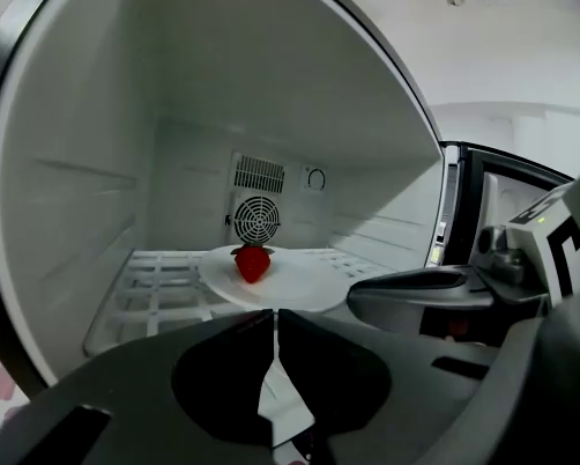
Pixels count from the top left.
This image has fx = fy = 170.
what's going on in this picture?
a gripper is facing into an open white fridge-like compartment where a red strawberry sits on a white plate on a wire shelf.
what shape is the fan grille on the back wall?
it's round.
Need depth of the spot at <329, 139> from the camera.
Depth: 22.0 centimeters.
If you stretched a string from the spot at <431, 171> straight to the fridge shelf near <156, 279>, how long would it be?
Approximately 36.8 centimeters.
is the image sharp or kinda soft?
a bit soft and smeary
